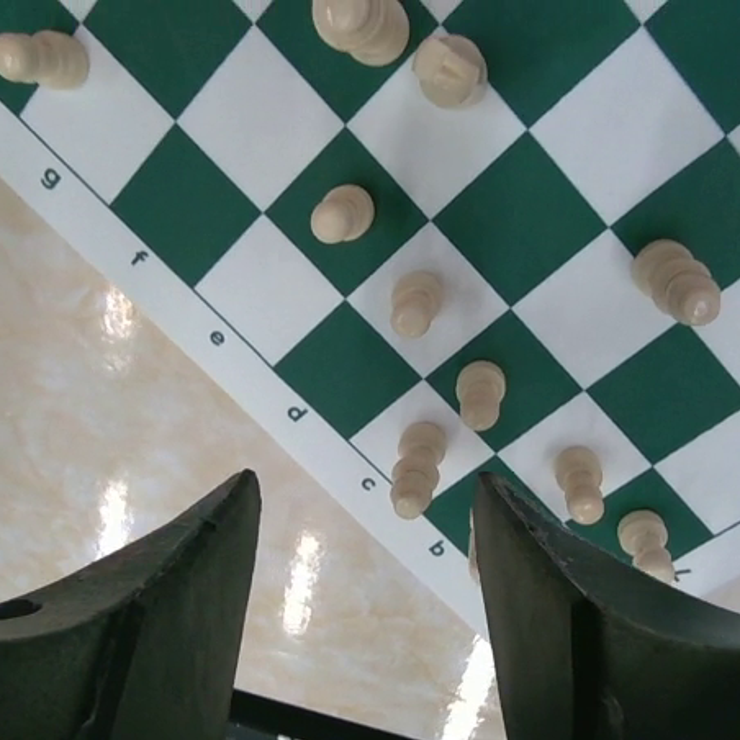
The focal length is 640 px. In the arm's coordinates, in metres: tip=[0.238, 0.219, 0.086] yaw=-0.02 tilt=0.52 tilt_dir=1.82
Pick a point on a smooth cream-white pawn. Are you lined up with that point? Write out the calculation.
Smooth cream-white pawn: pixel (421, 446)
Where the gripper would land: (403, 379)
Gap right in the image ≈ 0.007 m
Gap up in the image ≈ -0.020 m
Image right, in the arm's axes = (cos(yaw), sin(yaw)) = (cos(-0.02), sin(-0.02)) = (1.000, -0.020)
Image up, in the arm's axes = (-sin(yaw), cos(yaw)) = (0.020, 1.000)
Move = gap right * image right + gap up * image up = 0.007 * (1.000, -0.020) + (-0.020) * (0.020, 1.000) = (0.007, -0.020) m
New position = tip + move = (0.238, 0.219) + (0.007, -0.020) = (0.245, 0.199) m
Length of the move = sqrt(0.007^2 + (-0.020)^2) = 0.021 m
Lined up (within 0.02 m)? 0.021 >= 0.02, so no
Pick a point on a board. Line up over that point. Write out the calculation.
Board: pixel (734, 130)
Where the gripper would land: (403, 379)
Gap right in the image ≈ 0.089 m
Gap up in the image ≈ 0.079 m
Image right, in the arm's axes = (cos(yaw), sin(yaw)) = (cos(-0.02), sin(-0.02)) = (1.000, -0.020)
Image up, in the arm's axes = (-sin(yaw), cos(yaw)) = (0.020, 1.000)
Move = gap right * image right + gap up * image up = 0.089 * (1.000, -0.020) + 0.079 * (0.020, 1.000) = (0.091, 0.077) m
New position = tip + move = (0.238, 0.219) + (0.091, 0.077) = (0.329, 0.296) m
Length of the move = sqrt(0.091^2 + 0.077^2) = 0.119 m
Lined up before the move (within 0.02 m)? 0.119 >= 0.02, so no
